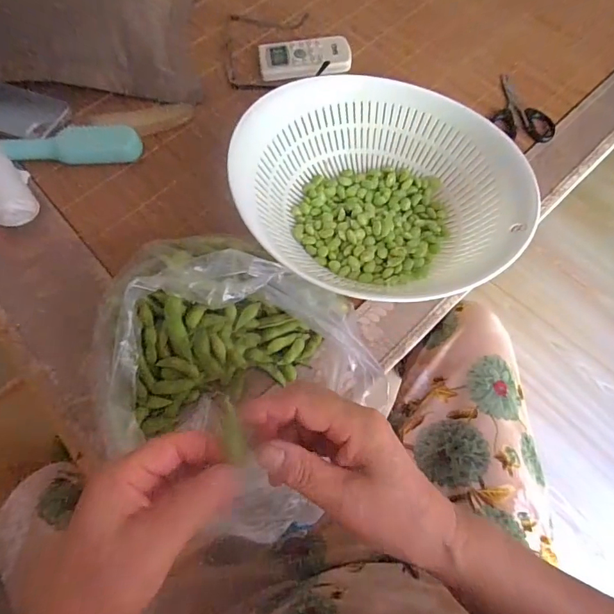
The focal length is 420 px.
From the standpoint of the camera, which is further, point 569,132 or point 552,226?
point 552,226

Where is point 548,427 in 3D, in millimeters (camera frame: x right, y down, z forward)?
(515, 256, 892)

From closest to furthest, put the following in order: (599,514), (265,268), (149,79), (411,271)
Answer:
1. (265,268)
2. (411,271)
3. (149,79)
4. (599,514)

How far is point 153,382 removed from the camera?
0.400m

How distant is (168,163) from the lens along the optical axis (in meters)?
0.528

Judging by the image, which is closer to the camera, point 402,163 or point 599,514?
point 402,163

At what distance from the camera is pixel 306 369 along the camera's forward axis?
424mm

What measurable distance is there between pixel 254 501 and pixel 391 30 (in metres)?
0.657

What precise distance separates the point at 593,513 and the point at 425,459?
0.634 m

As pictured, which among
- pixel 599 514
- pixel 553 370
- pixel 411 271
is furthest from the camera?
pixel 553 370

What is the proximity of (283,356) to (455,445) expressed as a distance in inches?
7.78

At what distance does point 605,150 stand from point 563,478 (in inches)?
26.15

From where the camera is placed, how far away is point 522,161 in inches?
15.44

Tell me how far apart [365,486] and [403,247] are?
25.3 cm

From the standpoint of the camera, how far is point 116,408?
37.4cm

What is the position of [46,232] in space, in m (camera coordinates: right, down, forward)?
(-0.301, -0.086, 0.494)

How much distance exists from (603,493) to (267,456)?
0.892m

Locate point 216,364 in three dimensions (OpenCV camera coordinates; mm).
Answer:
(-84, 54, 398)

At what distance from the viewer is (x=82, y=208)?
1.661 feet

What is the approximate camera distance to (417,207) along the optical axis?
466 millimetres

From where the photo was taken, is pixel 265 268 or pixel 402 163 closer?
pixel 265 268

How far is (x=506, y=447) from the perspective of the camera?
0.416m

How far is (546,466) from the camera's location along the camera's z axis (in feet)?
2.890
